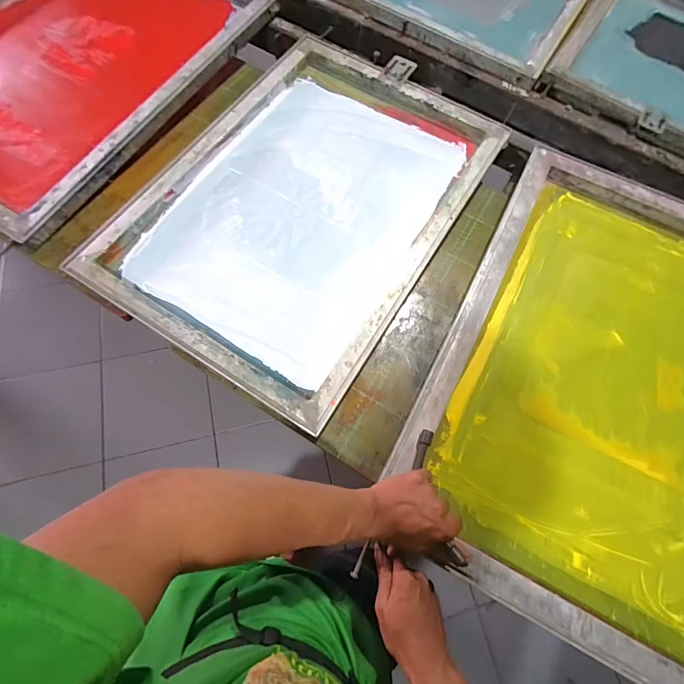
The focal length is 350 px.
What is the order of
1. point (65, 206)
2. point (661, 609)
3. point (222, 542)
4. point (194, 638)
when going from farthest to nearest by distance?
point (65, 206) > point (661, 609) > point (194, 638) > point (222, 542)

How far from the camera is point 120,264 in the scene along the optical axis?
0.57m

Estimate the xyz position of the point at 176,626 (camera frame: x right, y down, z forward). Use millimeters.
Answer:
(-193, 332, 407)

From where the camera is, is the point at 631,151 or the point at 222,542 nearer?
the point at 222,542

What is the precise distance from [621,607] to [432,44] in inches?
43.03

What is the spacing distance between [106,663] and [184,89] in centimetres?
84.5

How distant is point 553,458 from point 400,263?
365 millimetres

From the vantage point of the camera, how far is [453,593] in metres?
1.24

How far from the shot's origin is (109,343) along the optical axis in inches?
58.37

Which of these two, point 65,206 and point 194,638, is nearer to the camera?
point 194,638

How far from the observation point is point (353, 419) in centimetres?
51.3

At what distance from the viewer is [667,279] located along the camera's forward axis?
0.60 metres

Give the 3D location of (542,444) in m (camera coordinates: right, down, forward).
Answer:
(0.288, 0.148, 0.502)

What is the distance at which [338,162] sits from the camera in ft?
2.19

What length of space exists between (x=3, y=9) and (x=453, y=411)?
48.90 inches

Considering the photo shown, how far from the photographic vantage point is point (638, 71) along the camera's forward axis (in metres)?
0.92

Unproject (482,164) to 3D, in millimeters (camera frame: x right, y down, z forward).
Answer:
(258, -326, 642)

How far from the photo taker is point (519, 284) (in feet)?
1.94

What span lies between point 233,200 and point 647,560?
0.82 meters

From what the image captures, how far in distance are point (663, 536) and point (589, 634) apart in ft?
0.58

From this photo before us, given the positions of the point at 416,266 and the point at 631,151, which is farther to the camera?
the point at 631,151

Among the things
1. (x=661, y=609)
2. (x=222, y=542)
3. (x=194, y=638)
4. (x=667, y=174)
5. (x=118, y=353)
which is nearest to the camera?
(x=222, y=542)

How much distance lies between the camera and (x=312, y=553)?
3.928ft
